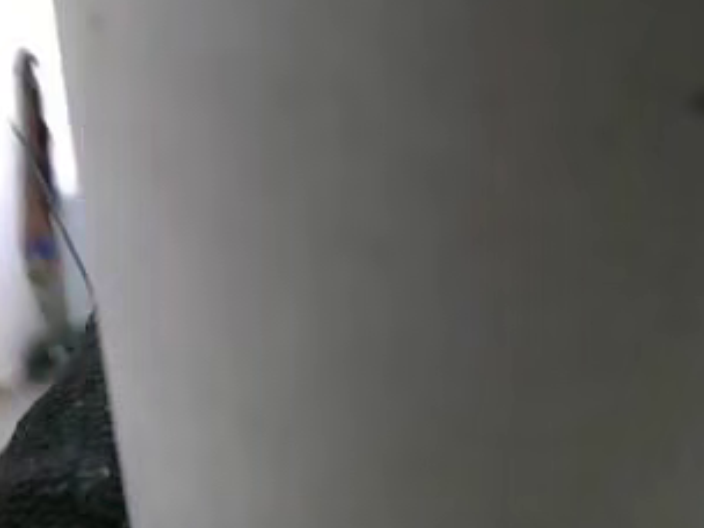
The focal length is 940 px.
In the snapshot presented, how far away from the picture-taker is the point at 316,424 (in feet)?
0.17

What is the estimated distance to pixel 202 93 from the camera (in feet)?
0.15

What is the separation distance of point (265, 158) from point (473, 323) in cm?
1.3

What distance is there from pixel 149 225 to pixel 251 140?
0.034 ft

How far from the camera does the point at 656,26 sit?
0.04 meters

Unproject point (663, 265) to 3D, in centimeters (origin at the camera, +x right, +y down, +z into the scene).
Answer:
(1.5, 0.0, 4.6)

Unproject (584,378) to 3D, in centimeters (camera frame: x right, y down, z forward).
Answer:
(1.2, 0.6, 5.0)

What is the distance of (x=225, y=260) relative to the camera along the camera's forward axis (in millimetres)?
50

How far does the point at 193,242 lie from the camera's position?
0.168ft

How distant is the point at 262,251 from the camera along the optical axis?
49 mm

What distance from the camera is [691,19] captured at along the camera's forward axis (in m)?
0.04

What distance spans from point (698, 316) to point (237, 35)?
0.089ft

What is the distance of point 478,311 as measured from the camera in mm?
47

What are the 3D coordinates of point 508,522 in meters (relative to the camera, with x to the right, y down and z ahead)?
(0.009, 0.014, 0.055)

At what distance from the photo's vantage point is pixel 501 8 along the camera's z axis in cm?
4.0
